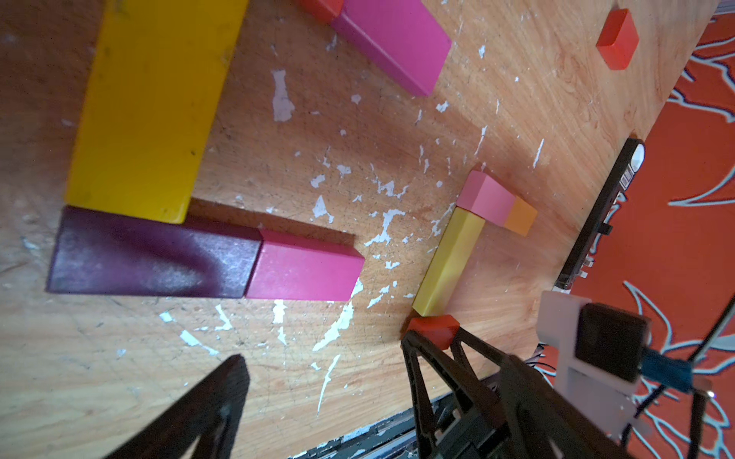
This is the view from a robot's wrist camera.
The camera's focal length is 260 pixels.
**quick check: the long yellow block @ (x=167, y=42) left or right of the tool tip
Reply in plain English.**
Compared with the jaws, the long yellow block @ (x=167, y=42) is off to the left.

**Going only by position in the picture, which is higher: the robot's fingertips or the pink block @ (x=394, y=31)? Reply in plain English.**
The pink block @ (x=394, y=31) is higher in the picture.

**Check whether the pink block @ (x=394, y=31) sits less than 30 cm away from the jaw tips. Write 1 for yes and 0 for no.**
1

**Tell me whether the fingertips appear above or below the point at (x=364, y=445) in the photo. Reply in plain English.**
The fingertips appear above the point at (x=364, y=445) in the photo.

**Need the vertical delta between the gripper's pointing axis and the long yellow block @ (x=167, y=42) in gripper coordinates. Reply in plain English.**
The gripper's vertical error to the long yellow block @ (x=167, y=42), expressed in its own frame, is 9.8 cm up.

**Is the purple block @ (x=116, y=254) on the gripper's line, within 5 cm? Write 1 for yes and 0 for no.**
0

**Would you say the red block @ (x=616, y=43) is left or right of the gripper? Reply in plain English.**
To reach the red block @ (x=616, y=43), the hand has to go right.

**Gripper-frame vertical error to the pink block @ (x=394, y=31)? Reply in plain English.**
The TCP, moving up or down in the gripper's own frame to center on the pink block @ (x=394, y=31), needs to go 10.7 cm up.

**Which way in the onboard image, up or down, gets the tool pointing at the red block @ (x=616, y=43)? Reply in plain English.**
To be aimed dead at the red block @ (x=616, y=43), I should move in my camera view up.

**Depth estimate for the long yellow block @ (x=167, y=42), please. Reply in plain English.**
From the lens, the long yellow block @ (x=167, y=42) is about 7.6 cm away.

